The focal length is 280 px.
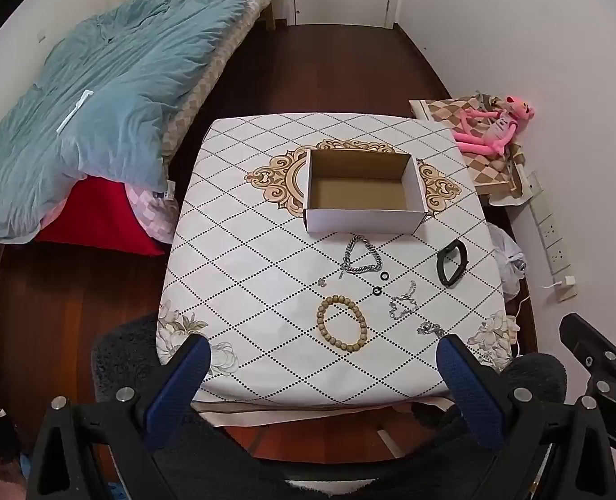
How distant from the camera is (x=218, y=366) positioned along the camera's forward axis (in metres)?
0.358

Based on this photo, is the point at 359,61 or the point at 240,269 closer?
the point at 240,269

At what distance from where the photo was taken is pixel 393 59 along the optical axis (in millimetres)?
1511

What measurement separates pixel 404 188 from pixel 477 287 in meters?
0.217

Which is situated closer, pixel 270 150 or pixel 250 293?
pixel 250 293

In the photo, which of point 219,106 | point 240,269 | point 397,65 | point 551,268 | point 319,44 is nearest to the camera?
point 240,269

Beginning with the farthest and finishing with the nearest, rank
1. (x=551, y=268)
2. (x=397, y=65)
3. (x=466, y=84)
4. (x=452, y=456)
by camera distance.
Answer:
(x=397, y=65) → (x=466, y=84) → (x=551, y=268) → (x=452, y=456)

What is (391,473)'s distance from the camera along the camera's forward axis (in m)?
0.267

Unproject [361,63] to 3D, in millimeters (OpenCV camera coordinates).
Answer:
(328, -1216, 1467)

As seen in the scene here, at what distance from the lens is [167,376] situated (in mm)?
77

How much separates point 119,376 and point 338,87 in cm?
155.5

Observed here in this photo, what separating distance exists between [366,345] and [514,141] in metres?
0.923

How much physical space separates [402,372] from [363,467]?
0.576ft

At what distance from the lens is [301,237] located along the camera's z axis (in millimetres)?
441

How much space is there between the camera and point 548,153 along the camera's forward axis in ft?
1.923

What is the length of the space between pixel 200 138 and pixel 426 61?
1.498 m

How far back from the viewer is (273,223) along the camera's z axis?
1.486 feet

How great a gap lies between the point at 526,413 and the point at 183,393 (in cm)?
11.1

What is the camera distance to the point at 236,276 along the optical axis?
414 mm

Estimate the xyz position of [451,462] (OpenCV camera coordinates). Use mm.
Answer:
(167, 253, 220)

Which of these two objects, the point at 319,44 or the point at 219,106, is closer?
the point at 219,106

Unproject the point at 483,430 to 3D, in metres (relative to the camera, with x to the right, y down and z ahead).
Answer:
(0.055, 0.058, 0.060)

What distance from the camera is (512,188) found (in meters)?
0.763
